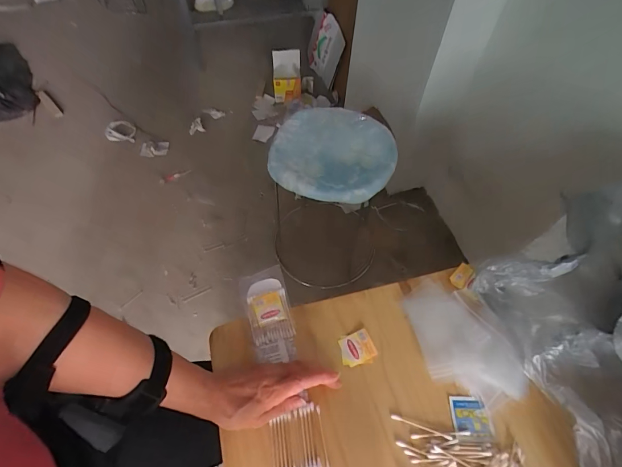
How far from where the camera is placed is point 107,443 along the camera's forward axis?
32.9 centimetres

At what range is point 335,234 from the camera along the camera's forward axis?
122.2 centimetres

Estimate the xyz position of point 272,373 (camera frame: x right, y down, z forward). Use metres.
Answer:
(-0.046, 0.166, 0.400)

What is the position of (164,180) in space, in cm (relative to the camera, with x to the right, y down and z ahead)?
(-53.9, -19.6, 124.0)

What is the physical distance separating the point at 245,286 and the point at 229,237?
63.0cm

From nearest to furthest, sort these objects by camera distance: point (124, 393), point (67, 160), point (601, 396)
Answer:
point (124, 393), point (601, 396), point (67, 160)

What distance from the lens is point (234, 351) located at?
18.07 inches

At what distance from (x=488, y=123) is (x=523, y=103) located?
0.101 m

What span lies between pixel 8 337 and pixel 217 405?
21.0cm

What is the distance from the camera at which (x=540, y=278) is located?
0.414m

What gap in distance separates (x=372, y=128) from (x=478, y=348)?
1.770ft

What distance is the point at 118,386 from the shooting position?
12.23 inches

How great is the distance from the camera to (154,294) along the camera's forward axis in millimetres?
1028

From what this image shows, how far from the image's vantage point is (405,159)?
1244mm

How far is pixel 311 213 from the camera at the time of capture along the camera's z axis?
3.966 ft

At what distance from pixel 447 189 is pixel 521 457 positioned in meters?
0.982

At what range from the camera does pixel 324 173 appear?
0.746 meters

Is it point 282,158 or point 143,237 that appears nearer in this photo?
point 282,158

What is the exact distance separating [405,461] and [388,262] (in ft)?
2.944

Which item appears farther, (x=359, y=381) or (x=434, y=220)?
(x=434, y=220)

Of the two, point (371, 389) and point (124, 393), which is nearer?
point (124, 393)

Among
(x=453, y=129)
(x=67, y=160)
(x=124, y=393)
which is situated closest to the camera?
(x=124, y=393)

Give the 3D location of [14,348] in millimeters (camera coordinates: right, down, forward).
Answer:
(-214, 83, 244)
